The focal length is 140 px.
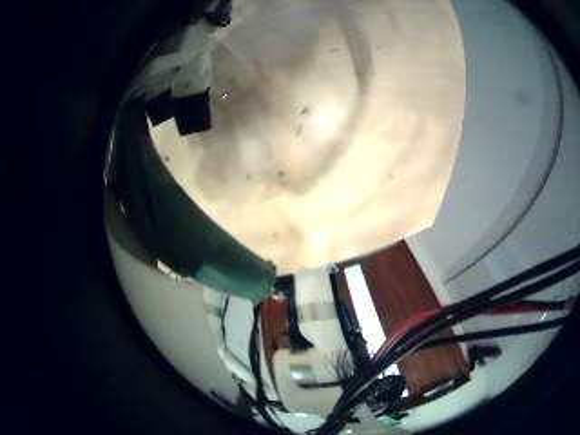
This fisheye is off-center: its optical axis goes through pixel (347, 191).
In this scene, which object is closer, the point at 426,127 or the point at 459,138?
the point at 426,127

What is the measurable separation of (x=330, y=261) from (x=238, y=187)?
25.4 cm

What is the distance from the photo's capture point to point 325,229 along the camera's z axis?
22.3 cm

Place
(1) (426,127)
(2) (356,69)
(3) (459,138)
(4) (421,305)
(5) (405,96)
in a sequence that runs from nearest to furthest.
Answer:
(2) (356,69) < (5) (405,96) < (1) (426,127) < (3) (459,138) < (4) (421,305)

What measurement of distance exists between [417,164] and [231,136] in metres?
0.237

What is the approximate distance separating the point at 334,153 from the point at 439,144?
0.155m

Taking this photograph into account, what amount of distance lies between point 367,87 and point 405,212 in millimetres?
218

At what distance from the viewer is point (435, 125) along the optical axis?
0.498 ft

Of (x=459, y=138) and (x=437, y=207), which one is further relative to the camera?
(x=437, y=207)

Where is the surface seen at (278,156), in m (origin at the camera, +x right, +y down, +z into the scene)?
(-0.076, -0.037, 0.134)

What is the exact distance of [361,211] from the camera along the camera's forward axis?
0.216 meters

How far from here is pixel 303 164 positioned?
5.77 inches

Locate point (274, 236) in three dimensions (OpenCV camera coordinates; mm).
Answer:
(-126, 77, 208)

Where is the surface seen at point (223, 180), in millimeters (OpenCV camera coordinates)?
(-154, -14, 130)

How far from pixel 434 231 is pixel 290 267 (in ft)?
3.483

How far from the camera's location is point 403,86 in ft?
0.379

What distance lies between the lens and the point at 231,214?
0.161 meters

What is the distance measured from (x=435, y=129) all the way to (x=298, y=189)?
20.0 cm

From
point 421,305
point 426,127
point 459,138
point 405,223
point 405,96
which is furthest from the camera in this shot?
point 421,305

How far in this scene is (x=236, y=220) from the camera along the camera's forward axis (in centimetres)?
16.9

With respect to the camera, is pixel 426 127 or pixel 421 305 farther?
pixel 421 305

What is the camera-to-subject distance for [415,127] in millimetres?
149

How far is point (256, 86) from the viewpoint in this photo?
0.285 ft
